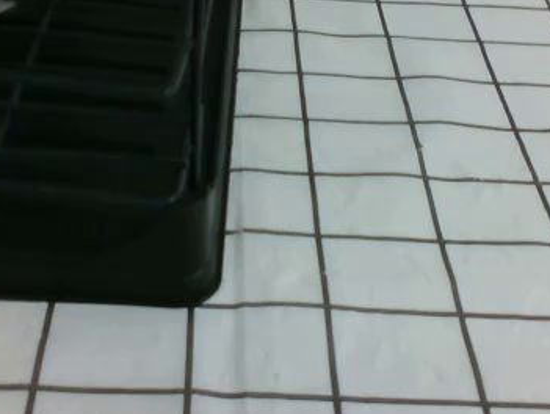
the point at (386, 55) camera depth (mm):
515
the point at (503, 378) depth from viewpoint (mm):
352
the point at (423, 410) or the point at (519, 47) in front:
point at (423, 410)
